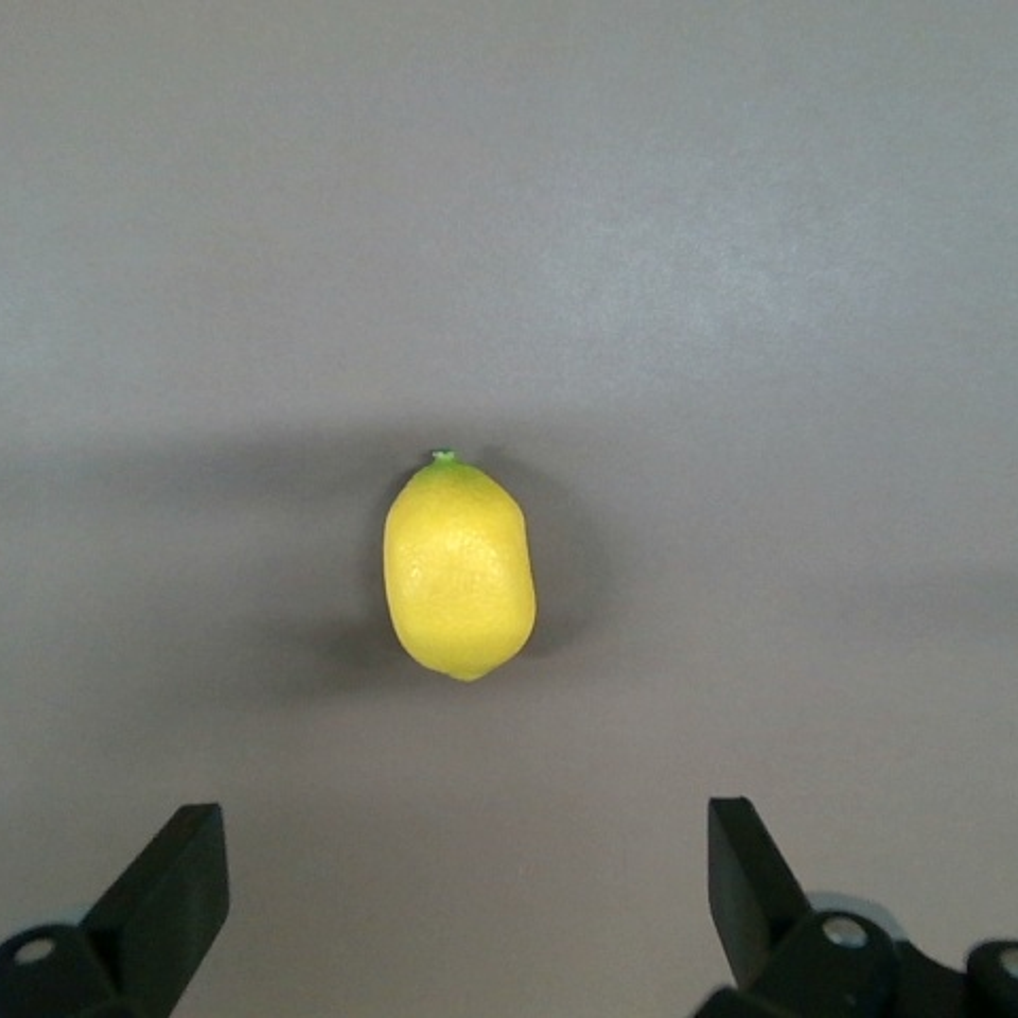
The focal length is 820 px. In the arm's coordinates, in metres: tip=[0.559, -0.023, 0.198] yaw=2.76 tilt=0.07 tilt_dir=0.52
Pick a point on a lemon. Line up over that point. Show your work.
Lemon: at (459, 567)
Spot straight below the gripper: (507, 601)
Error right in the image ≈ -0.018 m
Error up in the image ≈ 0.014 m
Image right, in the arm's axes = (cos(yaw), sin(yaw)) = (cos(2.76), sin(2.76)) = (-0.928, 0.372)
Image up, in the arm's axes = (-sin(yaw), cos(yaw)) = (-0.372, -0.928)
Move = error right × image right + error up × image up = -0.018 × (-0.928, 0.372) + 0.014 × (-0.372, -0.928) = (0.011, -0.020) m
Goal = tip + move = (0.559, -0.023) + (0.011, -0.020) = (0.570, -0.043) m
Length of the move = √(0.011² + (-0.020)²) = 0.023 m
Lined up to begin with (within 0.02 m)? 0.023 ≥ 0.02, so no
